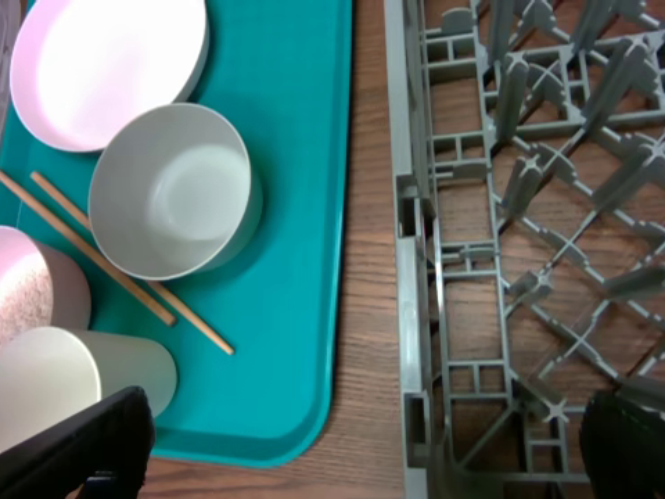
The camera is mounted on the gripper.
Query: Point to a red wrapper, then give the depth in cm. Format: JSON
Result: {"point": null, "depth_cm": null}
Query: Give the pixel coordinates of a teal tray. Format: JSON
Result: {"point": [299, 277]}
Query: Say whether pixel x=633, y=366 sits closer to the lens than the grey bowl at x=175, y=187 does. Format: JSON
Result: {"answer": true}
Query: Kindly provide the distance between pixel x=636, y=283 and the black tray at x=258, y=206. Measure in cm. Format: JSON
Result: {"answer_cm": null}
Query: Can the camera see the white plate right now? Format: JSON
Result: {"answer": true}
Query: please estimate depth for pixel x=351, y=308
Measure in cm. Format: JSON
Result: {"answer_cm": 30.2}
